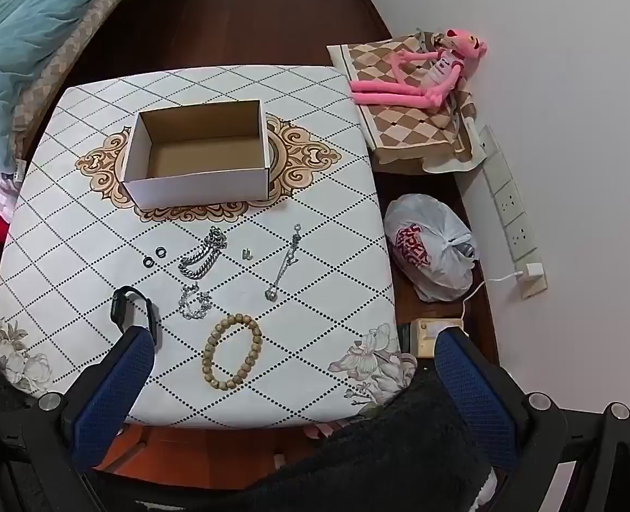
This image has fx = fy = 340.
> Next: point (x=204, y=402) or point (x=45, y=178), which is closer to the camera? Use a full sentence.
Looking at point (x=204, y=402) and point (x=45, y=178), the camera sits closer to point (x=204, y=402).
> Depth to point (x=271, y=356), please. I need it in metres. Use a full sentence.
The estimated depth of point (x=271, y=356) from the camera is 0.36 m.
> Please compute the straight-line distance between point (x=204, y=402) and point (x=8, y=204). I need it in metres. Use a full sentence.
The Euclidean distance from point (x=204, y=402) to point (x=8, y=204) measures 0.59 m.
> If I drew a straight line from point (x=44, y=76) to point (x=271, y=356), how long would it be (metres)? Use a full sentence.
Point (x=44, y=76) and point (x=271, y=356) sit about 0.79 m from each other.
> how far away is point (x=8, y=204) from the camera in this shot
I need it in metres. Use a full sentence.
Seen from the camera, point (x=8, y=204) lies at a depth of 0.47 m.
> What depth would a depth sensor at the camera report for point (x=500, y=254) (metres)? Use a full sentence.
In camera coordinates, point (x=500, y=254) has a depth of 0.76 m.
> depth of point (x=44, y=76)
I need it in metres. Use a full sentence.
The distance from the camera to point (x=44, y=76) is 0.50 m.
